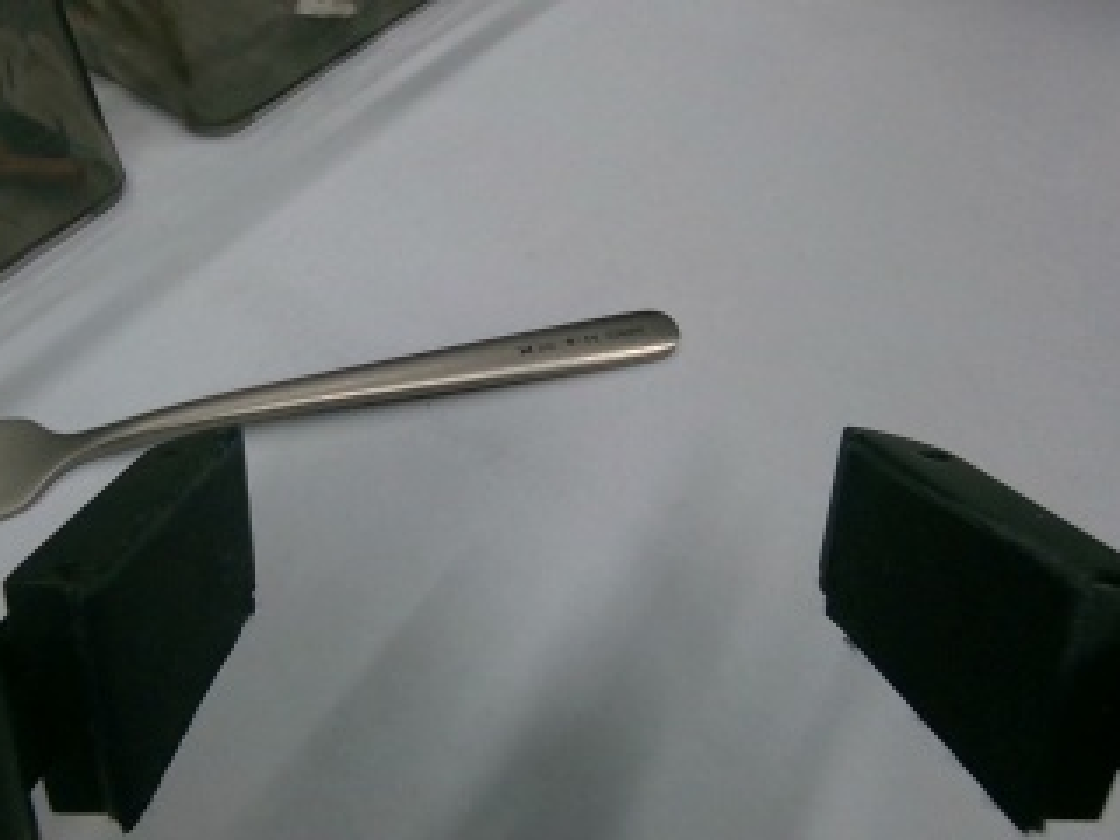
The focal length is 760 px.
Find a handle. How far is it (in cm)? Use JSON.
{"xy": [624, 341], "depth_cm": 16.9}
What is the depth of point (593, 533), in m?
0.15
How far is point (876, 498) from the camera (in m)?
0.08
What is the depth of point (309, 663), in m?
0.13
